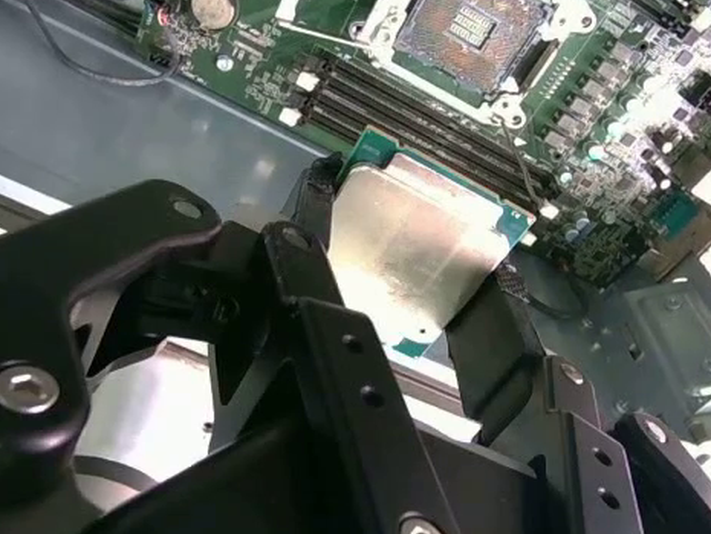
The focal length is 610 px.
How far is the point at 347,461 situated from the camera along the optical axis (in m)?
0.069

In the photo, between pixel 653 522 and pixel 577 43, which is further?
pixel 577 43

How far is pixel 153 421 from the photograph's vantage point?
413 millimetres

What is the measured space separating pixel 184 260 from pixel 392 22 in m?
0.224

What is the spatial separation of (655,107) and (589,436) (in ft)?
0.877

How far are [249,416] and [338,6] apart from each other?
0.245 metres

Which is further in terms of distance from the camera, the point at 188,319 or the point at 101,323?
the point at 188,319

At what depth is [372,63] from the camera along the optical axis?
0.997 ft

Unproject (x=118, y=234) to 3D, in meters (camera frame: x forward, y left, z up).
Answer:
(0.094, 0.037, 0.005)

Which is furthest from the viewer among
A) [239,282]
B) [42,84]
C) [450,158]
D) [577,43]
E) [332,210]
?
[450,158]

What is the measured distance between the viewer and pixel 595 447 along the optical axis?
0.315ft

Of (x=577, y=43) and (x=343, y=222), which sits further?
(x=577, y=43)

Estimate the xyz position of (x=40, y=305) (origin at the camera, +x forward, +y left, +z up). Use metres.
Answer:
(0.074, 0.039, -0.005)

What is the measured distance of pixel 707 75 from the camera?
0.301 metres

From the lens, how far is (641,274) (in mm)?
343

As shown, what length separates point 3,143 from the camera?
8.33 inches

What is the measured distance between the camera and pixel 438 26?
0.291m

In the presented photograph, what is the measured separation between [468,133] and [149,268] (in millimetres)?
252

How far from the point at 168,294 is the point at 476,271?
0.258ft

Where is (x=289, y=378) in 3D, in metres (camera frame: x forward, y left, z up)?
(0.089, 0.010, -0.016)

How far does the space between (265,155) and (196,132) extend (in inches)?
1.36

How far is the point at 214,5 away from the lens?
0.943 feet

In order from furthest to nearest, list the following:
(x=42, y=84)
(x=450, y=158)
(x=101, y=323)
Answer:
(x=450, y=158) → (x=42, y=84) → (x=101, y=323)
